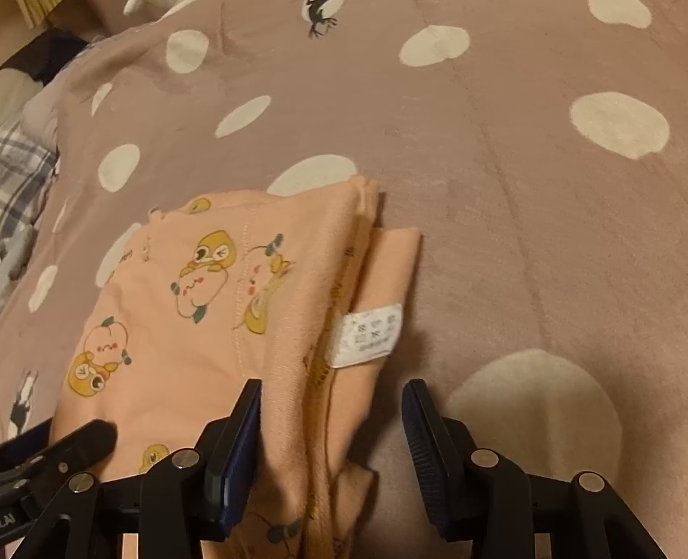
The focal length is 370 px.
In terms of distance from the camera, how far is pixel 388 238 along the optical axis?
157 mm

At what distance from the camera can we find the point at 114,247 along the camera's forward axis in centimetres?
31.1

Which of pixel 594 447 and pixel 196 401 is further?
pixel 196 401

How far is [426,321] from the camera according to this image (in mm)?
137

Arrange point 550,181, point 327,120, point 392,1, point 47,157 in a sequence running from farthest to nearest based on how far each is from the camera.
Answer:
1. point 47,157
2. point 392,1
3. point 327,120
4. point 550,181

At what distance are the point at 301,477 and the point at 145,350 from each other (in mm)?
113

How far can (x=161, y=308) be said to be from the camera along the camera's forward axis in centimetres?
17.4

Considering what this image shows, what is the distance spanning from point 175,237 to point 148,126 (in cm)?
32.4

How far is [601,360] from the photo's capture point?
0.100 meters

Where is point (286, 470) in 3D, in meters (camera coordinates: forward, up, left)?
(0.089, -0.051, 0.015)

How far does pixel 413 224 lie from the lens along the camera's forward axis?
169 millimetres

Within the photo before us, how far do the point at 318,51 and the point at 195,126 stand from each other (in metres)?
0.165

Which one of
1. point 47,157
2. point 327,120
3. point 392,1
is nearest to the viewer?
point 327,120

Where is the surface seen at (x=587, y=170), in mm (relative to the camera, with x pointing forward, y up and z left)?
(145, 54, -117)

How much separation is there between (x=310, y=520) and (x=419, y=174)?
0.167 metres

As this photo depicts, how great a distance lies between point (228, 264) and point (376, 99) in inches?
7.12

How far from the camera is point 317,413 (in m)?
0.103

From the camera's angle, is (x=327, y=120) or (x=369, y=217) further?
(x=327, y=120)

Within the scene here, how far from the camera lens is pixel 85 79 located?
1.426 ft

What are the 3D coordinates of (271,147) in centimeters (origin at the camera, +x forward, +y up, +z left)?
(28.2, 10.7, 5.9)

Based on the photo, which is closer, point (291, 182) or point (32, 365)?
point (291, 182)

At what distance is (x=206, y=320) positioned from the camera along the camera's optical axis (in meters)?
0.154

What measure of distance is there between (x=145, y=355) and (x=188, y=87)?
390 millimetres
